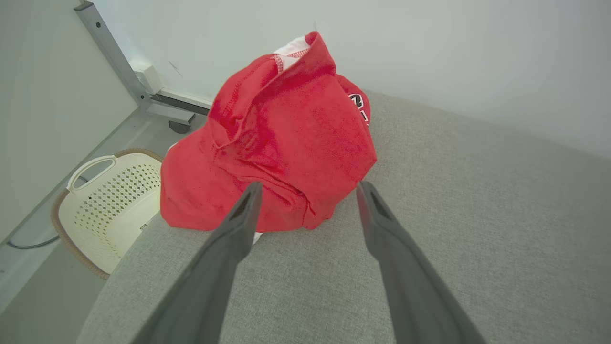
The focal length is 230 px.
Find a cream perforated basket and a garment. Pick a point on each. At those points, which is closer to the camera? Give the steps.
Cream perforated basket: at (110, 201), depth ≈ 63.5 cm
Garment: at (286, 144), depth ≈ 18.8 cm
Depths: 18.8 < 63.5
Answer: garment
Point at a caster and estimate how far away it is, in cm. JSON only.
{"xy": [179, 126], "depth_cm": 88.8}
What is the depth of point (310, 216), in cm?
19.2
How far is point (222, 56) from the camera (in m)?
0.625
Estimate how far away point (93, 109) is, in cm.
67.0
